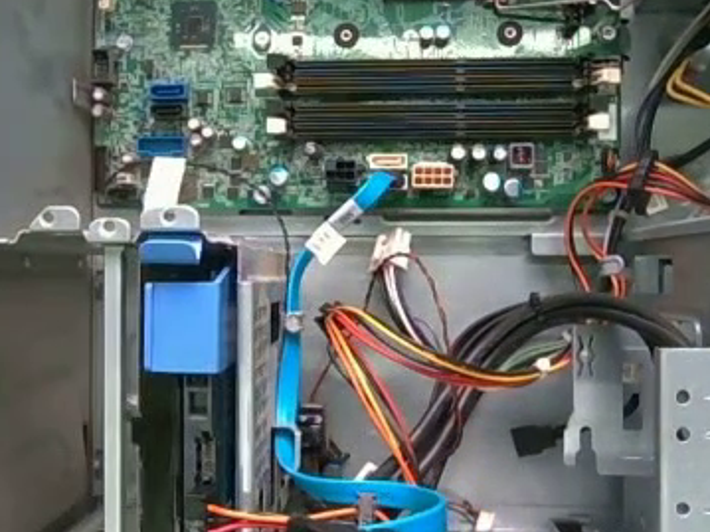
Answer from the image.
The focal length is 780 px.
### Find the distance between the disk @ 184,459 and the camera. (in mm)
That's 227 millimeters.

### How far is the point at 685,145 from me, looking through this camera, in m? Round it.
It's 0.36 meters away.

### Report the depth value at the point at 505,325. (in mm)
That's 322 millimeters.

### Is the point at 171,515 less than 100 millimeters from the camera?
no

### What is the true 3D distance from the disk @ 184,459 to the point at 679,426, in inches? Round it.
About 5 inches, straight-line.

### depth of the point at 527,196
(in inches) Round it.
Around 14 inches.

